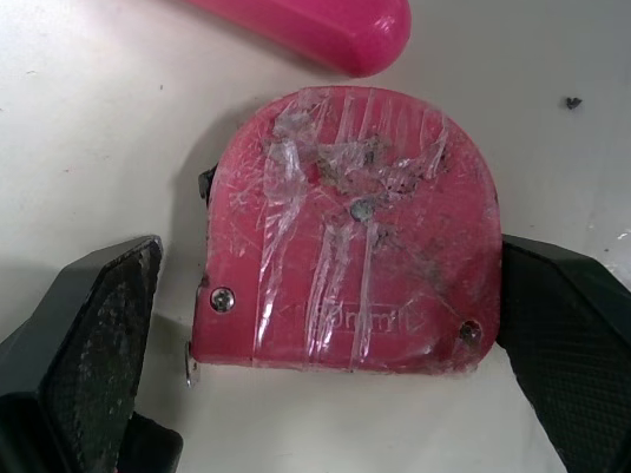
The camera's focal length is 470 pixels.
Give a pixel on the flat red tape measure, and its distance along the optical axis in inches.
<352, 227>, 3 inches
